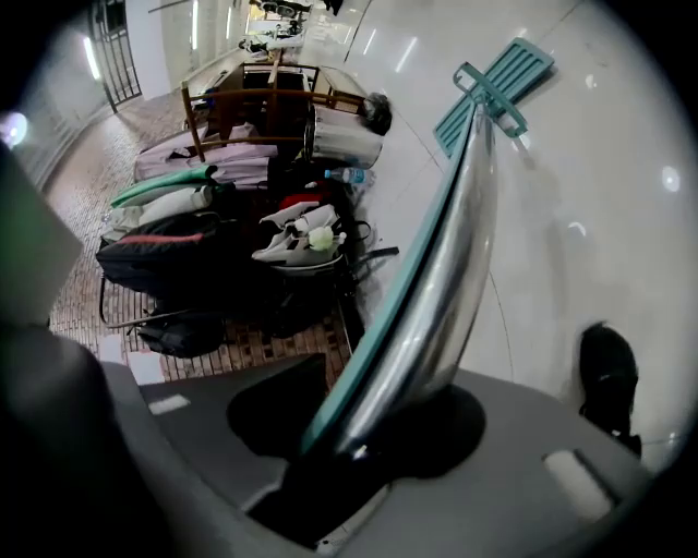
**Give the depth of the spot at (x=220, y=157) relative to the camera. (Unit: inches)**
24.8 inches

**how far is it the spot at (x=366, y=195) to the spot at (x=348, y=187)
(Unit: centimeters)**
22.1 centimeters

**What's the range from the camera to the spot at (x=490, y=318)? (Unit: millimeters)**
305 millimeters

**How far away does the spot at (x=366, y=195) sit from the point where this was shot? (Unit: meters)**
0.714 meters

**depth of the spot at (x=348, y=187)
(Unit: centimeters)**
87.0 centimeters

